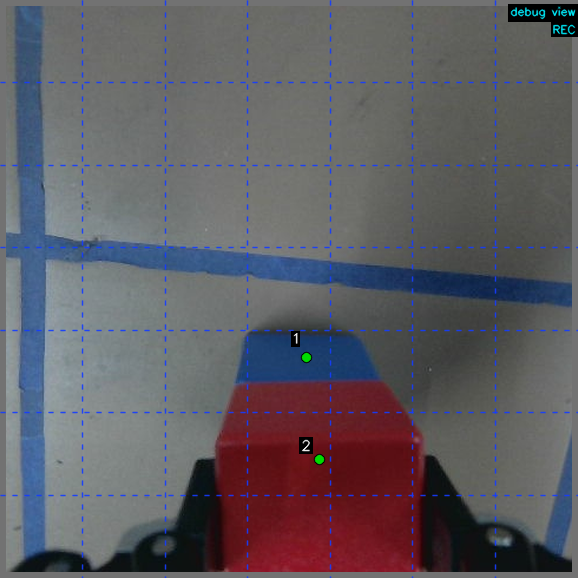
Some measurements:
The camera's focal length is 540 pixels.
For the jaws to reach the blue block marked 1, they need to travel 0.000m left, 0.030m up and 0.043m forward.
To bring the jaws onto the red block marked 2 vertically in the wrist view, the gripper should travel 0.019m up.
